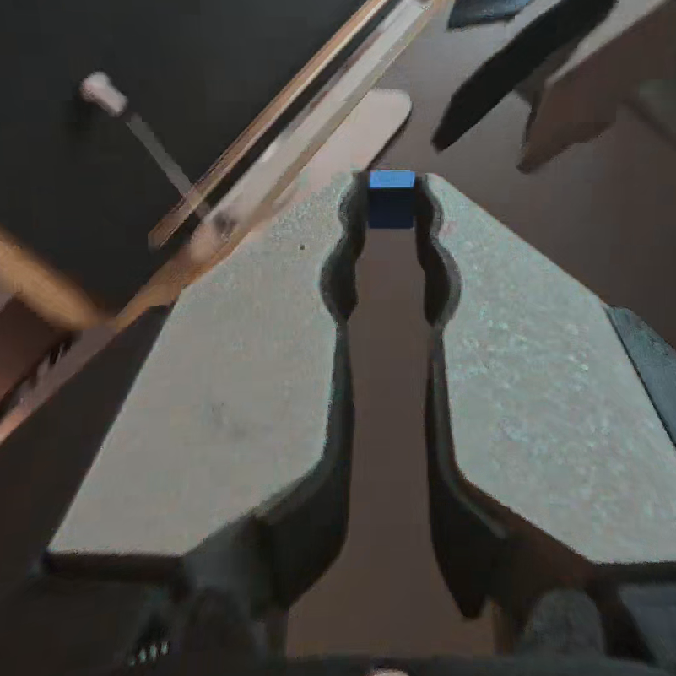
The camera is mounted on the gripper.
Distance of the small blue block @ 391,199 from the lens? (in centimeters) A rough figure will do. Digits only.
13
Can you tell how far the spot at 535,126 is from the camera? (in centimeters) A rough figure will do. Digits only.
19
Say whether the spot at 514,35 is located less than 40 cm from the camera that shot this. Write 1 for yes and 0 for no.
1
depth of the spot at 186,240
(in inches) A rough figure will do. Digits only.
13
